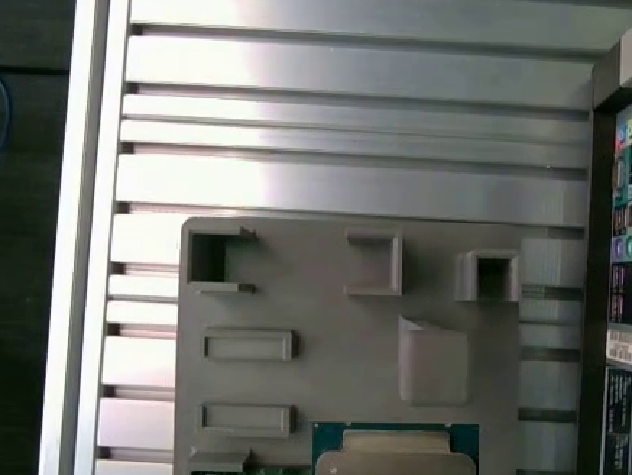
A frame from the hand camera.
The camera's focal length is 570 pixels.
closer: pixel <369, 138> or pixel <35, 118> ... Pixel <369, 138>
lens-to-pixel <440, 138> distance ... 15 inches
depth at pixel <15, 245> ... 50 inches
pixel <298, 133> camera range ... 15 inches
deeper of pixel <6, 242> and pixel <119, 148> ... Pixel <6, 242>
